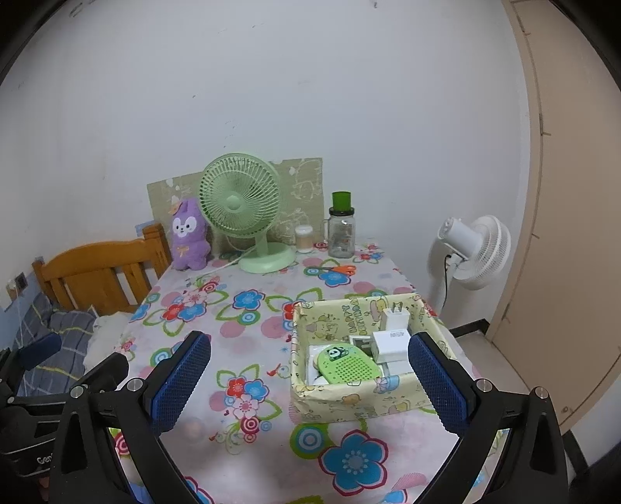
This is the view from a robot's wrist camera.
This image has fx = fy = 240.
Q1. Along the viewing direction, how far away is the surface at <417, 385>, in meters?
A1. 0.223 meters from the camera.

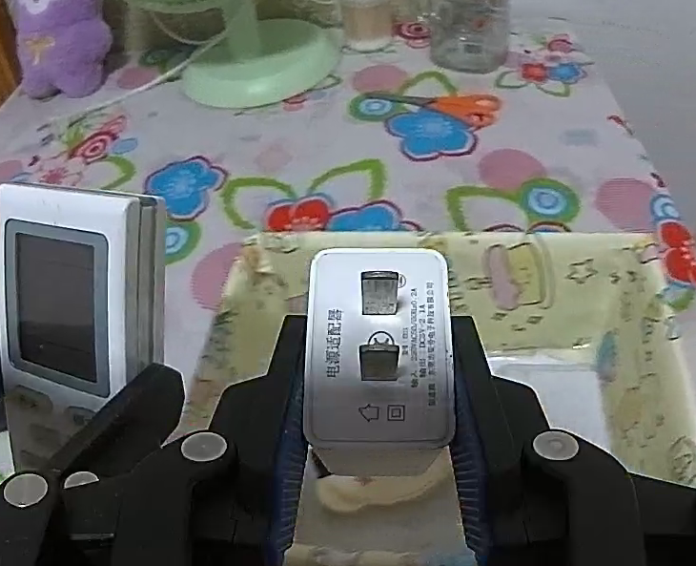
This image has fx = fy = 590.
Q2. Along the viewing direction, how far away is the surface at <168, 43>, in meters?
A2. 0.675 meters from the camera.

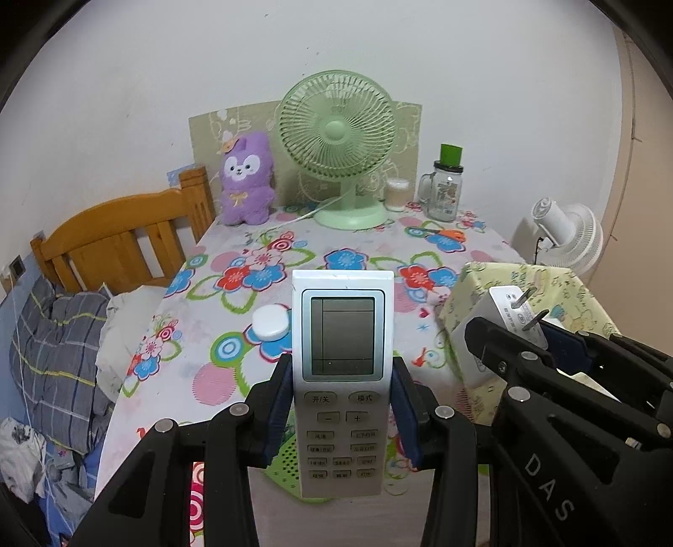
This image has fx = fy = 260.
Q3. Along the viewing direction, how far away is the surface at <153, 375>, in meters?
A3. 0.253 meters from the camera.

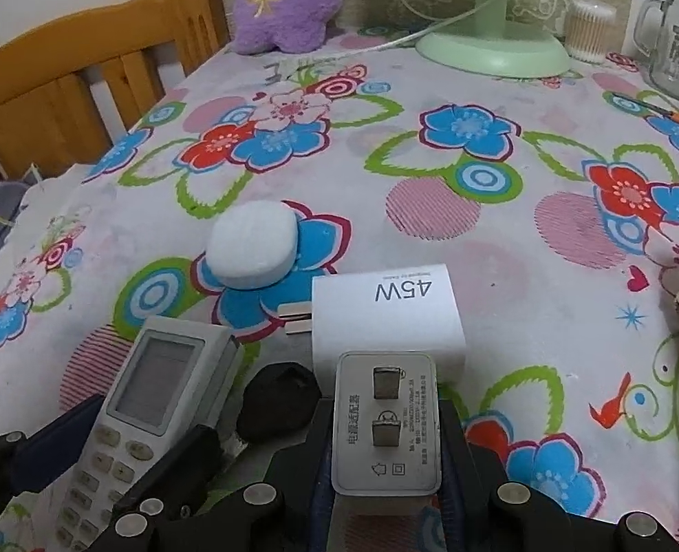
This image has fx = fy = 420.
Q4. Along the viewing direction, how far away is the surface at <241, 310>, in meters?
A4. 0.199 meters from the camera.

